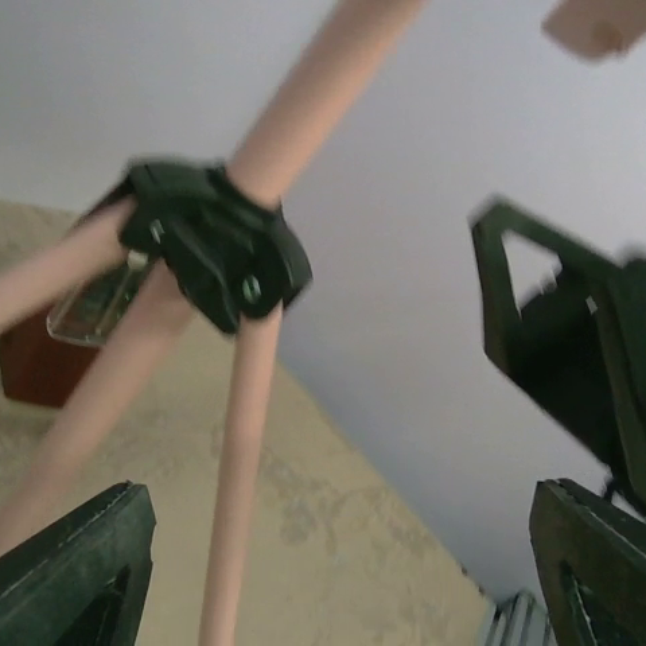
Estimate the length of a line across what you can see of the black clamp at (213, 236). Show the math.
Actual span ≈ 6.1 cm
Edge pixels: (131, 164), (290, 305)
Span in the image = √((290 − 131)² + (305 − 164)²) = 213 px
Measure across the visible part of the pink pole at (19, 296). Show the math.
Actual span ≈ 1.3 cm
Edge pixels: (5, 273), (29, 312)
Span in the image = √((29 − 5)² + (312 − 273)²) = 46 px
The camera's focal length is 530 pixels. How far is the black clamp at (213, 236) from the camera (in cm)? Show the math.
Depth = focal length × actual span ÷ span in the image = 530 × 6.1 ÷ 213 = 15.2 cm
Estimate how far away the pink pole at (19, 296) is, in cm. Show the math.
Depth = focal length × actual span ÷ span in the image = 530 × 1.3 ÷ 46 = 15.0 cm
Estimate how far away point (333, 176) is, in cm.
78.0
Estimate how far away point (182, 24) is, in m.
0.60
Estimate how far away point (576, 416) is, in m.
0.20
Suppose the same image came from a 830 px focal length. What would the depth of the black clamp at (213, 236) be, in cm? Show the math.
Depth = focal length × actual span ÷ span in the image = 830 × 6.1 ÷ 213 = 23.8 cm
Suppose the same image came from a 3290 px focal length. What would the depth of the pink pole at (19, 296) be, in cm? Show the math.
Depth = focal length × actual span ÷ span in the image = 3290 × 1.3 ÷ 46 = 93.0 cm
